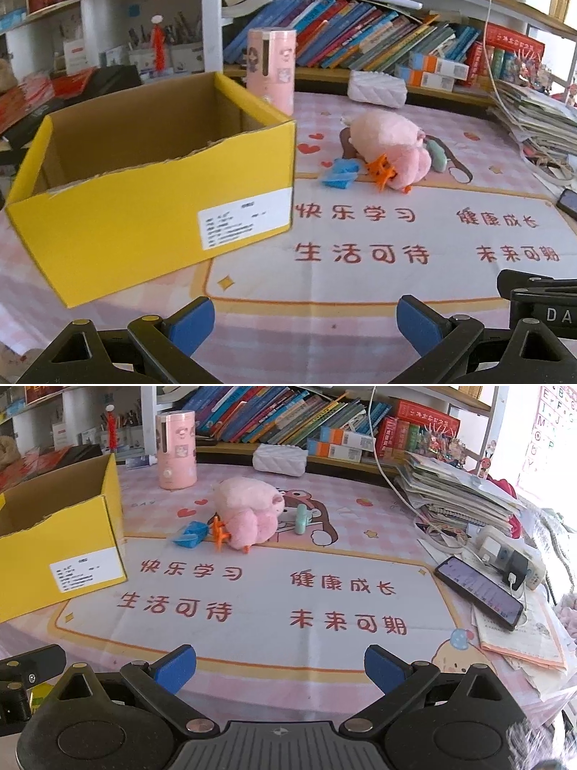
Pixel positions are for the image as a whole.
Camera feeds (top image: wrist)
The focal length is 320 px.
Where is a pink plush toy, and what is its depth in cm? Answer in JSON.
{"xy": [391, 149], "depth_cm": 37.1}
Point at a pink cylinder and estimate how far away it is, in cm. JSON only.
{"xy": [271, 70], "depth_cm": 47.4}
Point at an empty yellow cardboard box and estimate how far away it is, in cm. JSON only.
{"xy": [151, 201], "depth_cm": 21.6}
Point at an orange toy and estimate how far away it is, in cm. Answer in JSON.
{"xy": [381, 173], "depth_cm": 37.0}
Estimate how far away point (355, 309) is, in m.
0.253
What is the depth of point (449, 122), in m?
0.620
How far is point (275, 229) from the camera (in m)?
0.309
